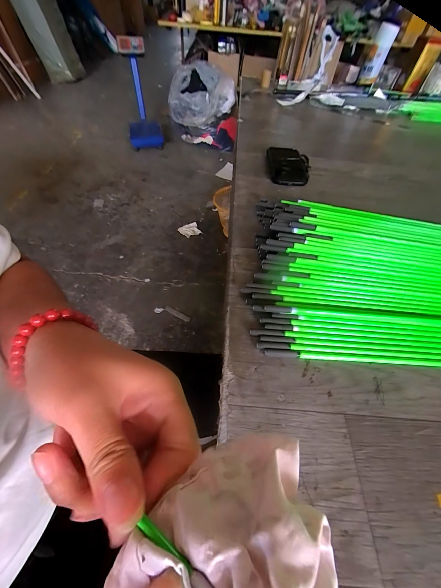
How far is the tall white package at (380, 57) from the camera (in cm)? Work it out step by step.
Edge pixels: (392, 23), (362, 85)
True span ~ 28.1 cm
Span in the image = sqrt((392 - 362)**2 + (85 - 23)**2) = 69 px
Focal length ~ 240 px
Distance = focal length * true span / span in the image = 240 * 28.1 / 69 = 97.7 cm
